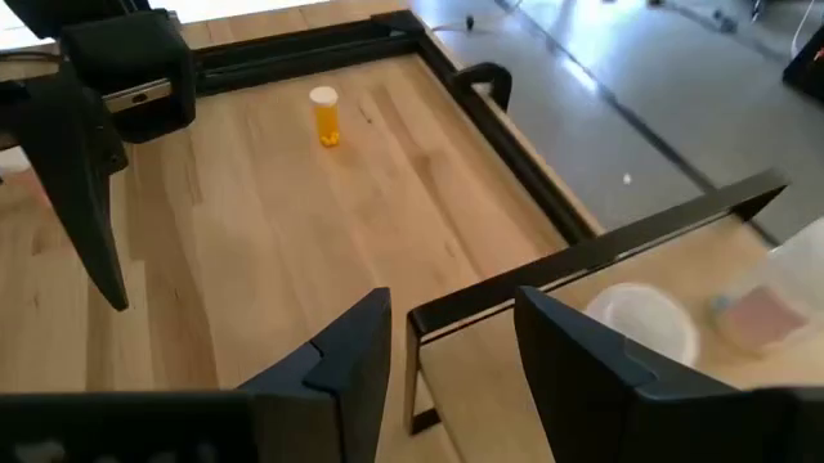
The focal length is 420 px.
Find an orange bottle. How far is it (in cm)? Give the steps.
Pixel: (326, 116)
Opposite edges: (323, 86), (325, 145)
Apparent span = √((325 - 323)² + (145 - 86)²) = 59 px
Real span ≈ 6.3 cm
Distance from the camera = focal length · real span / apparent span = 420 · 6.3 / 59 = 44.8 cm
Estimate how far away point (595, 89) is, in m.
2.016
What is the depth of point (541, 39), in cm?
226.3
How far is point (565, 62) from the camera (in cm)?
213.9
